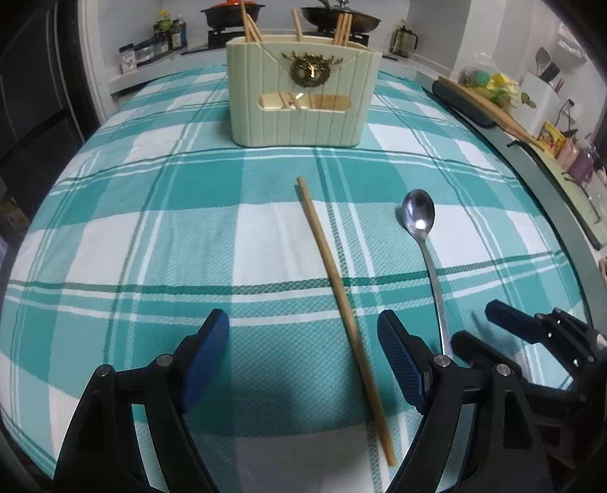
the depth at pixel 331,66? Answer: approx. 17.1 cm
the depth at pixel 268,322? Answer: approx. 14.0 cm
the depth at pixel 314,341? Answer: approx. 13.5 cm
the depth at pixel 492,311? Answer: approx. 13.1 cm
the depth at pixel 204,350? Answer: approx. 8.2 cm
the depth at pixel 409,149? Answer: approx. 27.7 cm
